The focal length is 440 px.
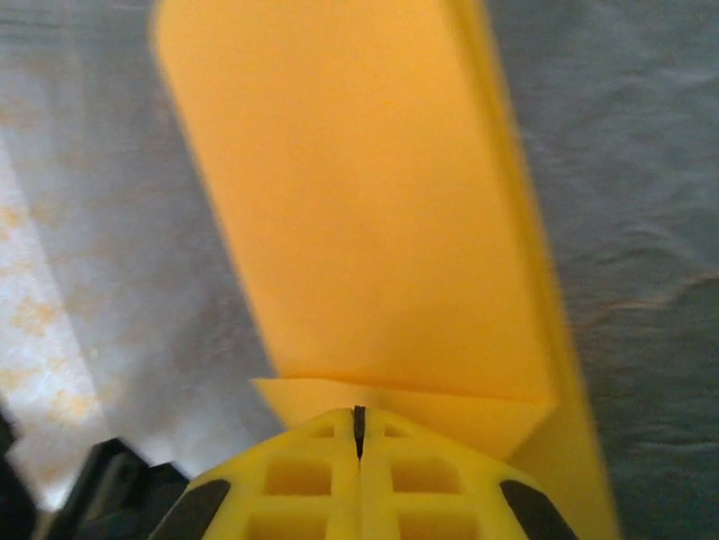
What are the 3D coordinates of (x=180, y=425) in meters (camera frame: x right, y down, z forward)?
(-0.117, 0.101, 0.277)

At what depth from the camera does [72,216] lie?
1.146 feet

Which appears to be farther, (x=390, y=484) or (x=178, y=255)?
(x=178, y=255)

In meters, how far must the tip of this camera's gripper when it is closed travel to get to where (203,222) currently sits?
0.100

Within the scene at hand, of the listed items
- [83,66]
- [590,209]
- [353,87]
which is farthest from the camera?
[83,66]

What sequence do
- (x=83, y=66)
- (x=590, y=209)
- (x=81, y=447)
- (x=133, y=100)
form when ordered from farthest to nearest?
(x=81, y=447)
(x=83, y=66)
(x=133, y=100)
(x=590, y=209)

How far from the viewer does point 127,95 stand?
0.179m

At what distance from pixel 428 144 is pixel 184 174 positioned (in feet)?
0.375

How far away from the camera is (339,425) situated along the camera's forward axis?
8.2 centimetres

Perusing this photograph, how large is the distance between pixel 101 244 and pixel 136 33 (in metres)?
0.185

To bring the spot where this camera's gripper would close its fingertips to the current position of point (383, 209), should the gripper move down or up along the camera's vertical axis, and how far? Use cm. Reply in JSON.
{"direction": "up", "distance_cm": 4.6}

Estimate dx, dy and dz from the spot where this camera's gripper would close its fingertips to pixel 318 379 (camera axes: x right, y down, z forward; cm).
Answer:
(-1.2, -0.5, 2.2)

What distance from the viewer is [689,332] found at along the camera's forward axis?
0.055 m

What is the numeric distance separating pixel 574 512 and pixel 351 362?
0.184 ft

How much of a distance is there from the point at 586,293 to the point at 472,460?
3.1 cm

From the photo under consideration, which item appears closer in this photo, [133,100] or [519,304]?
[519,304]

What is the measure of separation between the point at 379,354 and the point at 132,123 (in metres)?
0.154

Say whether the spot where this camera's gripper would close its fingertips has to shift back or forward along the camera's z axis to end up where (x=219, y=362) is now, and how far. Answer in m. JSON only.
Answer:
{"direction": "forward", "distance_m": 0.094}

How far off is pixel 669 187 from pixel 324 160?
63mm

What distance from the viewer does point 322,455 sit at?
7.1 centimetres

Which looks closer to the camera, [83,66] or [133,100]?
[133,100]

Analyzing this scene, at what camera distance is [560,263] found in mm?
65

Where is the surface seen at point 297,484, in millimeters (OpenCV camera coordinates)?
(-11, 37, 73)

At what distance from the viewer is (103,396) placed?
0.543 m

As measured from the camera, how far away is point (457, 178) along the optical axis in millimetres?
72

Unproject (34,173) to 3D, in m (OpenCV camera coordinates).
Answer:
(-0.336, -0.094, 0.442)

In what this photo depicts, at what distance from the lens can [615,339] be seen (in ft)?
0.204
